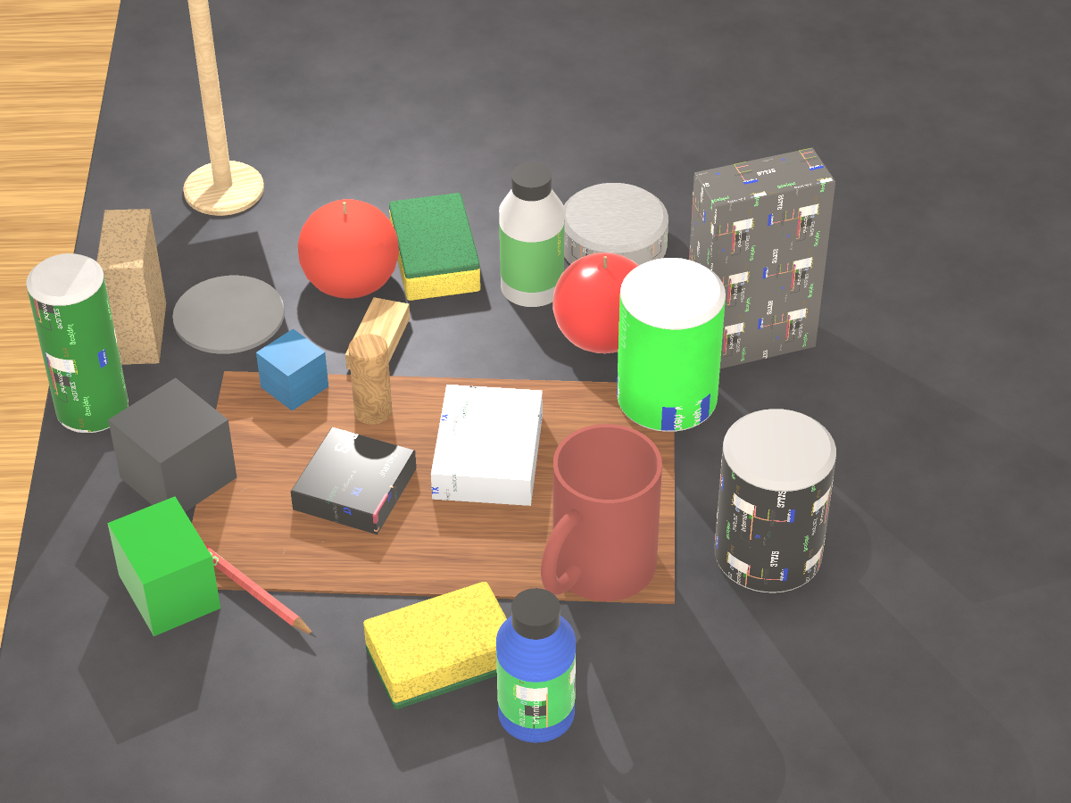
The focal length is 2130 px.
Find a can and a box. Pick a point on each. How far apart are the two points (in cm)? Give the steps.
Can: pixel (774, 500), depth: about 137.7 cm
Box: pixel (487, 445), depth: about 150.5 cm
Offset in the image plane: about 19.1 cm
Depth offset = 150.5 - 137.7 = 12.8 cm
Distance = sqrt(offset in the image plane^2 + depth offset^2) = sqrt(19.1^2 + 12.8^2) = 23.0 cm
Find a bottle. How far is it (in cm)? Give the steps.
Position in the image: (535, 668)
Edges: (497, 665), (575, 665)
Apparent size = 575 - 497 = 78 px
Physical size: about 4.8 cm
Depth = focal length * physical size / apparent size = 2130 * 4.8 / 78 = 131.1 cm
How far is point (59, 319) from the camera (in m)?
1.473
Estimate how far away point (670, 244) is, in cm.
170.4
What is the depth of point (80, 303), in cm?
146.7
